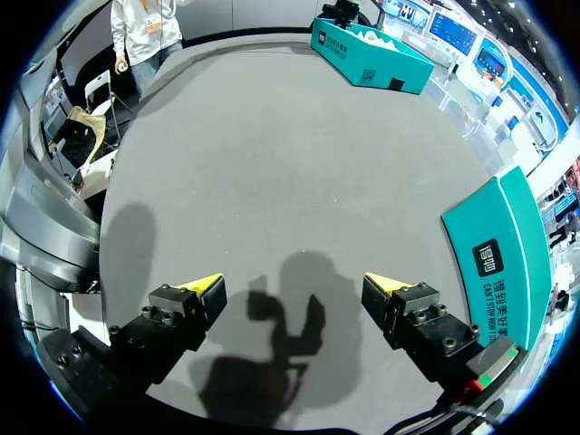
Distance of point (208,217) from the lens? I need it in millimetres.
It's 251 mm away.
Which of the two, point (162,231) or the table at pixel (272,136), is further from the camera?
My answer is the table at pixel (272,136).
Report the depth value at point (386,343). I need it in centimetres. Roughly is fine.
Somewhere near 19 cm.
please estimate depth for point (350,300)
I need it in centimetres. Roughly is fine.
Somewhere near 22 cm.
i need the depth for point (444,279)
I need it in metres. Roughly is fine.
Close to 0.23 m.
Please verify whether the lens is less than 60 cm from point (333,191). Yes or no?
yes
